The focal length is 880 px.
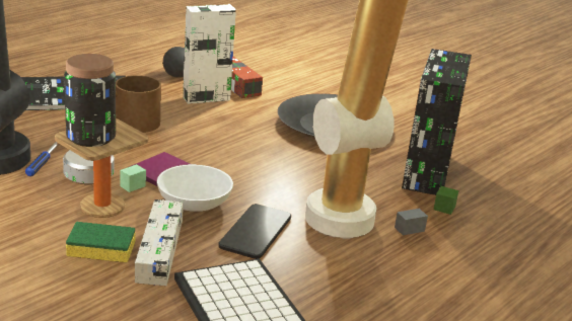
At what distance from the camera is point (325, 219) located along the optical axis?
135.1cm

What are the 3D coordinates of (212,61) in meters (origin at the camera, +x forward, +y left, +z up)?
(1.754, 0.147, 0.199)

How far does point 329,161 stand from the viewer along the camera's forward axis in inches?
53.01

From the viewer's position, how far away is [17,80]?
1.45 meters

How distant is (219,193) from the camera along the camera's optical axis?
4.696 ft

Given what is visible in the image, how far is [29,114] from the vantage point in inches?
65.53

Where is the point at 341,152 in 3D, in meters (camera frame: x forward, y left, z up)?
(1.310, -0.081, 0.012)

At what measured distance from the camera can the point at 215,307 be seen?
1143 mm

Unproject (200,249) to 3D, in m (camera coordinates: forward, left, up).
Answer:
(1.295, 0.127, -0.133)

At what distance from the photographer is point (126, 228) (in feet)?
4.20

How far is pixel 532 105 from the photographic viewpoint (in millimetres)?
1924

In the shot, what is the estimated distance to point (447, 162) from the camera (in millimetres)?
1486

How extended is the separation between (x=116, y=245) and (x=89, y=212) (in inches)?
5.35
